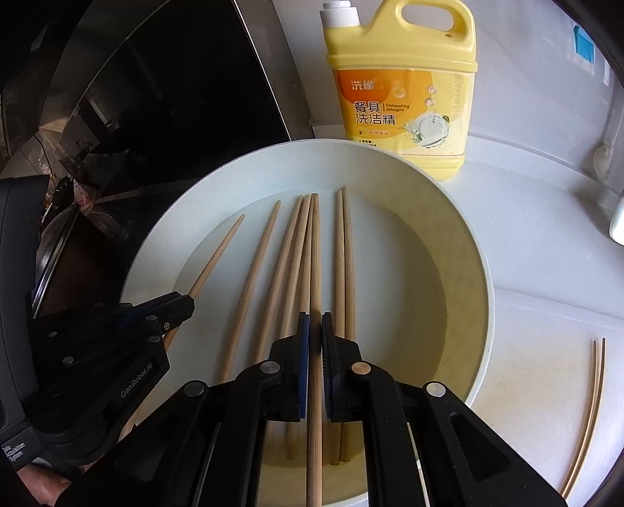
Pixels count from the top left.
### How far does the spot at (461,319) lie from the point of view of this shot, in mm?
About 130 mm

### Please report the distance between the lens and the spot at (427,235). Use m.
About 0.177 m

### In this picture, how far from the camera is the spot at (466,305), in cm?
About 12.6 cm

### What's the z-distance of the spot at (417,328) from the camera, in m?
About 0.158 m

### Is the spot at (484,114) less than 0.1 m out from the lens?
No

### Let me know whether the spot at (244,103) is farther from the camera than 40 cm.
No

